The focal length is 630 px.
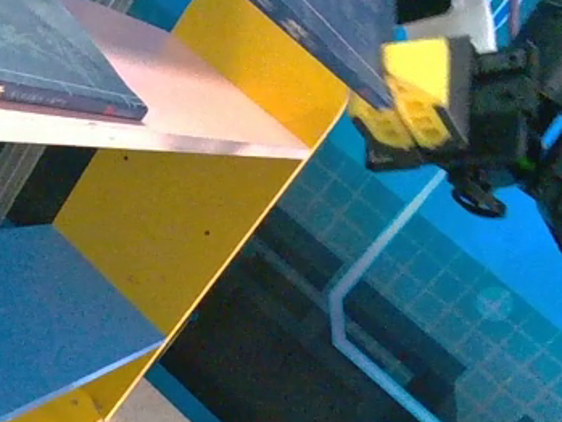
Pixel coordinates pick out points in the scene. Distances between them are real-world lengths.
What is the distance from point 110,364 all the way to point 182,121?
0.981 feet

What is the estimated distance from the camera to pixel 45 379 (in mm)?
517

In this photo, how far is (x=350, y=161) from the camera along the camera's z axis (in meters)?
0.823

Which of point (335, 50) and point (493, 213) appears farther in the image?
point (493, 213)

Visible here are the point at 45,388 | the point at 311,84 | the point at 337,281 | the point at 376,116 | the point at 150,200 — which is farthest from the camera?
the point at 337,281

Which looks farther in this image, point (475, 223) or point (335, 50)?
point (475, 223)

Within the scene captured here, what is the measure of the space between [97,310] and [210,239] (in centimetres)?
14.2

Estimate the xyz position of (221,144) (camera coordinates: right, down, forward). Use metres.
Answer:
(-0.041, -0.045, 0.432)

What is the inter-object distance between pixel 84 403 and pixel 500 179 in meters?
0.534

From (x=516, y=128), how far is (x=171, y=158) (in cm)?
41.4

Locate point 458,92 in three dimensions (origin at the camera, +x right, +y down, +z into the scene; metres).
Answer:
(0.091, -0.060, 0.334)

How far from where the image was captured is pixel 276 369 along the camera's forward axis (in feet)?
2.872

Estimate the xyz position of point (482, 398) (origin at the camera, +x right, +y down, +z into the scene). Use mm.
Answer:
(255, 239, 795)

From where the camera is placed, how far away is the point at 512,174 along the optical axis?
0.429 metres

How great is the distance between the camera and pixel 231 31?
0.646 meters

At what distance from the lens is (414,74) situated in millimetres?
314

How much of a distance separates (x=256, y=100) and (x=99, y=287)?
0.270 m

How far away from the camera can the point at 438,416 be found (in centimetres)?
81.3

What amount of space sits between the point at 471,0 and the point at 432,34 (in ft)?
0.090

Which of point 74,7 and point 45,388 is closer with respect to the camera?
point 74,7

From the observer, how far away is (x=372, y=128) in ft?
1.156

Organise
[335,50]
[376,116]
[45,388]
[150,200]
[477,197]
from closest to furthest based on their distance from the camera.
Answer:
[335,50] → [376,116] → [477,197] → [45,388] → [150,200]

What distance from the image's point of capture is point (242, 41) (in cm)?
64.3
